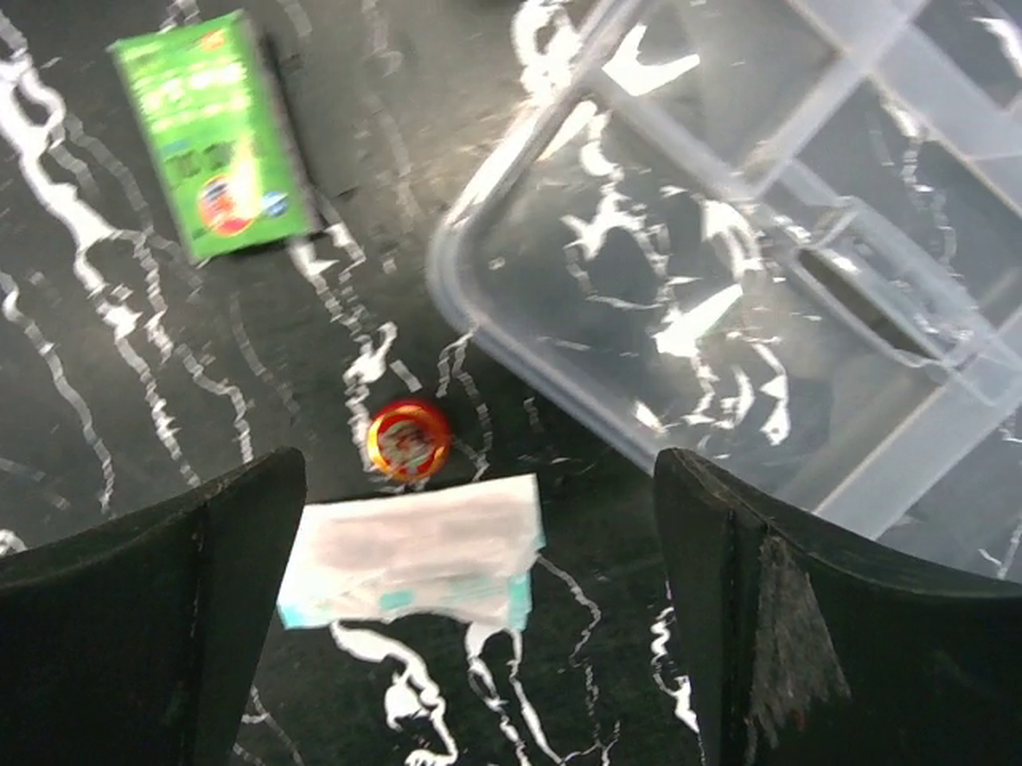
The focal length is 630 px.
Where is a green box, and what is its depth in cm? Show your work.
Pixel: (203, 94)
Edges: (153, 159), (282, 111)
Apparent span = √((282 - 153)² + (159 - 111)²) = 138 px
Physical span ≈ 3.6 cm
Depth = focal length · physical span / apparent span = 630 · 3.6 / 138 = 16.4 cm
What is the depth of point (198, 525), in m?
0.097
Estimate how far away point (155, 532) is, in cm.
9.0
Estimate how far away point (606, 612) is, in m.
0.218
